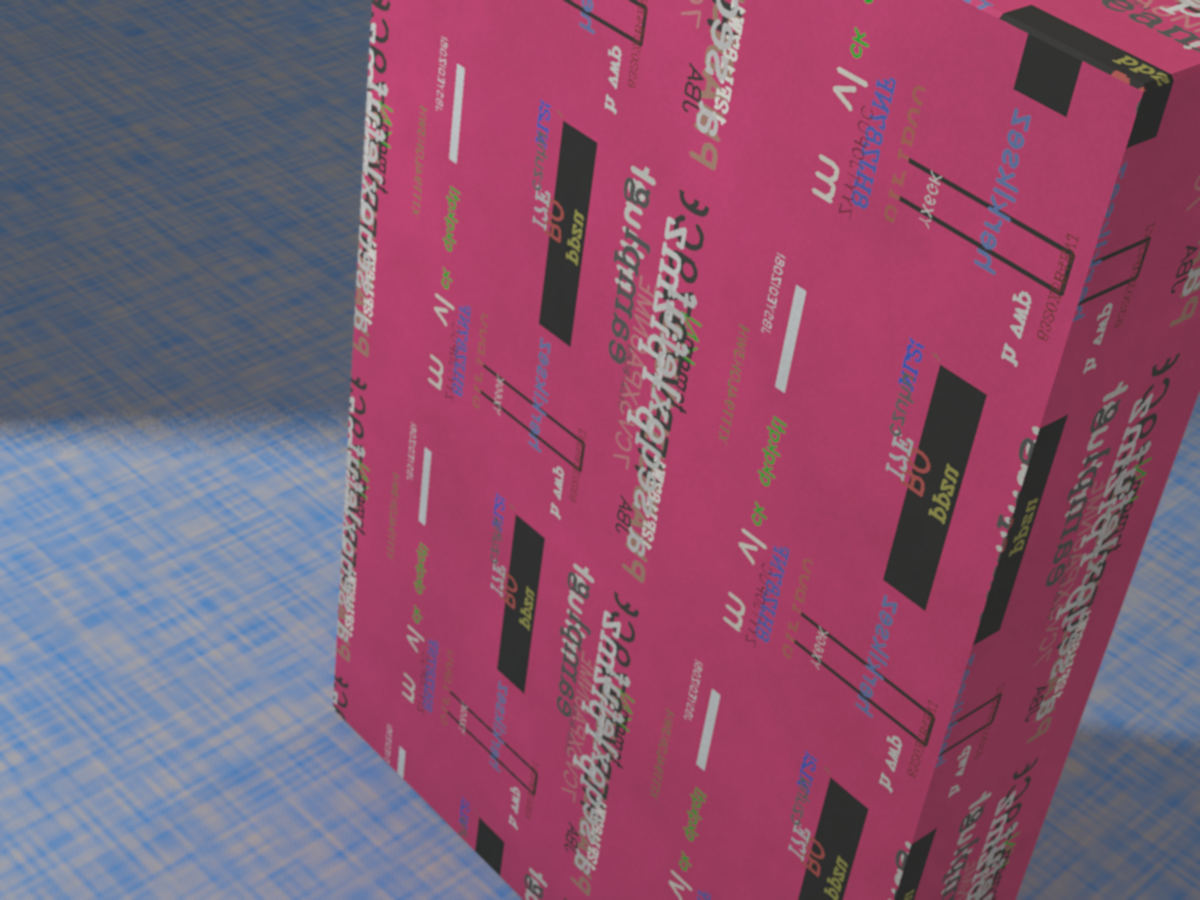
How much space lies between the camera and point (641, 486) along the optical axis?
0.428 m

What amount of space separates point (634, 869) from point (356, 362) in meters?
0.143

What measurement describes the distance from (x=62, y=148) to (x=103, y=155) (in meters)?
0.017

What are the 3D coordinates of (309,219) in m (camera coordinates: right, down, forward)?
(-0.116, -0.092, 0.795)

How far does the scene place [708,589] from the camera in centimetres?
42.2

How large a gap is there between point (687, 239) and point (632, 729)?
127 millimetres

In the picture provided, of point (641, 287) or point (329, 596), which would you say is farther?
point (329, 596)

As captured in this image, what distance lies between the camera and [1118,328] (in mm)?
338

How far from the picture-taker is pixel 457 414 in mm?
474

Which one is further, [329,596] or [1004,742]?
[329,596]

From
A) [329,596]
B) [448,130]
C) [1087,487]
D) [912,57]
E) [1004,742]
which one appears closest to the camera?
[912,57]

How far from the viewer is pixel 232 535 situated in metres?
0.632

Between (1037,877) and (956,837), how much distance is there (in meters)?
0.155

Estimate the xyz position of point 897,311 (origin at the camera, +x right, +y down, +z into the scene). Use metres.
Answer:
(0.053, -0.025, 0.354)

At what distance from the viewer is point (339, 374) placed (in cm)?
71.1

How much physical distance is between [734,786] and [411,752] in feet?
0.447

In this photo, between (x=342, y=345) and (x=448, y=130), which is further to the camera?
(x=342, y=345)

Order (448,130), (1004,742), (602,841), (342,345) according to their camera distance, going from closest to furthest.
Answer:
(1004,742) → (448,130) → (602,841) → (342,345)

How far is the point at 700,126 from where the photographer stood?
0.378 meters

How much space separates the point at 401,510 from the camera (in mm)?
509

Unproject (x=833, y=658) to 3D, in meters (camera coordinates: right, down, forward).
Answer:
(0.047, 0.042, 0.398)

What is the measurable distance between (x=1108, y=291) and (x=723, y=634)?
12.9 cm

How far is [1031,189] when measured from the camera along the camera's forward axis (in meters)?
0.323
